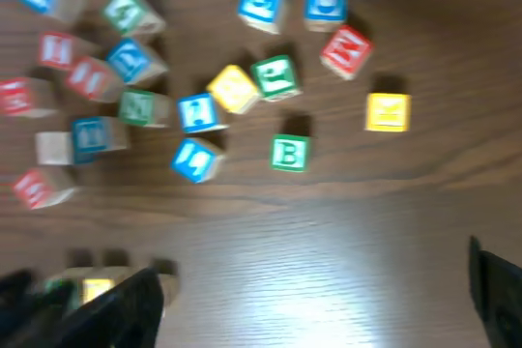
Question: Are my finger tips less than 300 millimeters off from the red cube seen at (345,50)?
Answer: yes

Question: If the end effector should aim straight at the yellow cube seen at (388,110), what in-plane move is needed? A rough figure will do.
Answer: 66 millimeters to the right and 10 millimeters up to line up with the yellow cube seen at (388,110).

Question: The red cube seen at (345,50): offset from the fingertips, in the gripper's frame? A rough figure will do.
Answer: The hand-frame displacement from the fingertips to the red cube seen at (345,50) is 31 millimeters to the right, 56 millimeters up and 202 millimeters forward.

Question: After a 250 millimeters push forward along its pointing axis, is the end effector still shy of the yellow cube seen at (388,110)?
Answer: no

